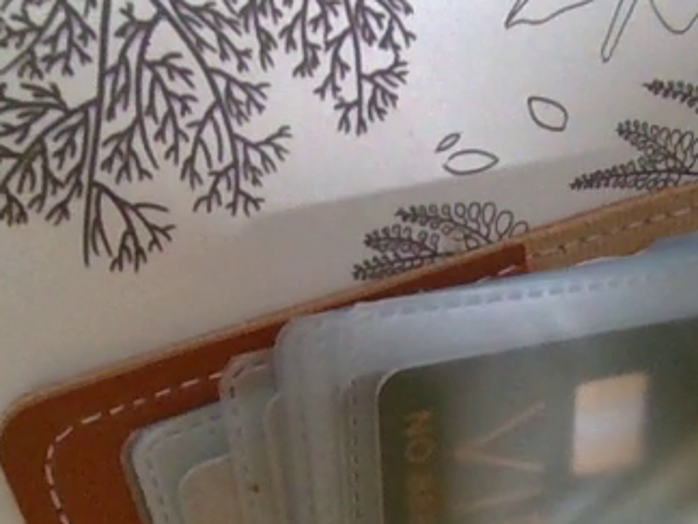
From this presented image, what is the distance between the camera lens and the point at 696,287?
8.7 centimetres

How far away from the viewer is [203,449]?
8.2 centimetres

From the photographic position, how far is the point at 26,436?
0.080m

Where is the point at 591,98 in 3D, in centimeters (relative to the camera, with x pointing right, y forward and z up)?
(2.7, 9.4, 1.8)

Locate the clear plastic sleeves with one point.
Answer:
[365, 473]

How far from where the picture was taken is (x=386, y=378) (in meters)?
0.079

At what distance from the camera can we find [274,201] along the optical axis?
8.4 centimetres

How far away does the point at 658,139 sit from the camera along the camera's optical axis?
0.323 feet

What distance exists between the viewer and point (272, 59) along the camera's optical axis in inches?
3.18

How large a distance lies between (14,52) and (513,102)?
49mm

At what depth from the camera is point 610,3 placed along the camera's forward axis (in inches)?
3.62

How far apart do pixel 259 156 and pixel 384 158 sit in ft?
0.043

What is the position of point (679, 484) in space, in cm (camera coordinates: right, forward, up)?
(3.8, 9.5, -2.6)
